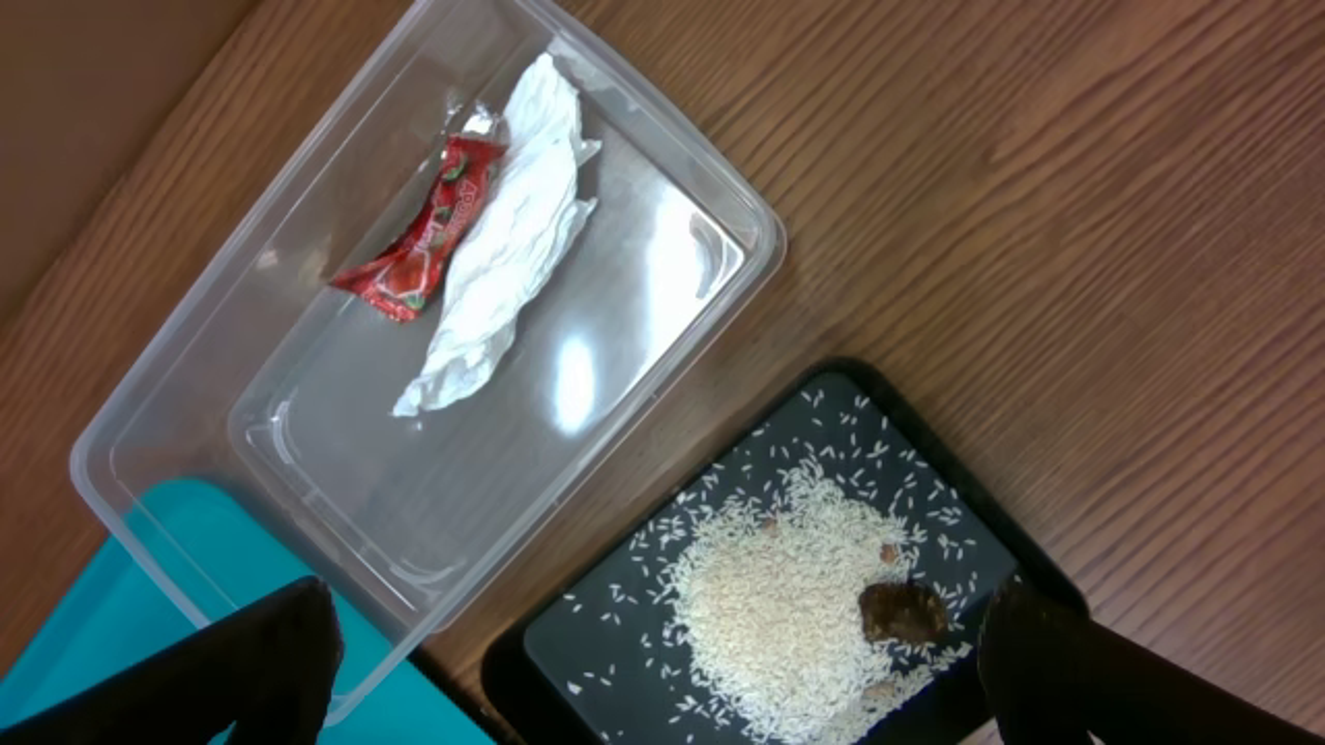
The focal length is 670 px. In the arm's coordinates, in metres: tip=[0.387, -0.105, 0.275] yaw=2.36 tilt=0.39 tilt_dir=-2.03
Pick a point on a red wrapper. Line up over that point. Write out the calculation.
Red wrapper: at (398, 280)
Spot straight below the gripper: (723, 401)
Offset right in the image ≈ -0.180 m
Offset up in the image ≈ 0.066 m
Image right, in the arm's axes = (cos(yaw), sin(yaw)) = (cos(2.36), sin(2.36)) = (-0.710, 0.704)
Image up, in the arm's axes = (-sin(yaw), cos(yaw)) = (-0.704, -0.710)
Move = offset right · image right + offset up · image up = -0.180 · (-0.710, 0.704) + 0.066 · (-0.704, -0.710) = (0.081, -0.174) m
Target = tip + move = (0.387, -0.105) + (0.081, -0.174) = (0.468, -0.279) m
Distance to move = √(0.081² + (-0.174)²) = 0.192 m
Already lined up (within 0.02 m)? 0.192 ≥ 0.02, so no
